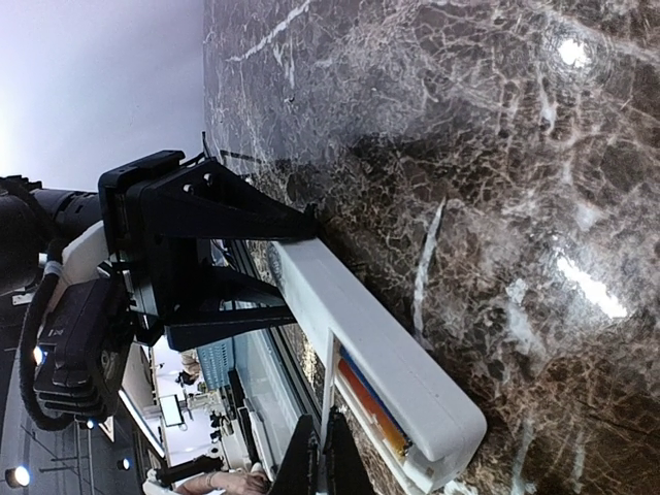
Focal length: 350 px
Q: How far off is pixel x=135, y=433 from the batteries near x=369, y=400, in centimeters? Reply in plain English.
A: Straight line: 655 cm.
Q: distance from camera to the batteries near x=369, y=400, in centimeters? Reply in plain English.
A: 10 cm, roughly.
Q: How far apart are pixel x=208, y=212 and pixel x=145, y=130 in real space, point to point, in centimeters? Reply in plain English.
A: That's roughly 60 cm.
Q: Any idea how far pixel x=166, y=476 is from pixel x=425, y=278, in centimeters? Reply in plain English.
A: Somewhere around 108 cm.
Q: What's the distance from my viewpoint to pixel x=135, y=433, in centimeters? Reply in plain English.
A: That's 490 cm.
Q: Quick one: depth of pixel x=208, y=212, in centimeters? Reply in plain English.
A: About 15 cm.
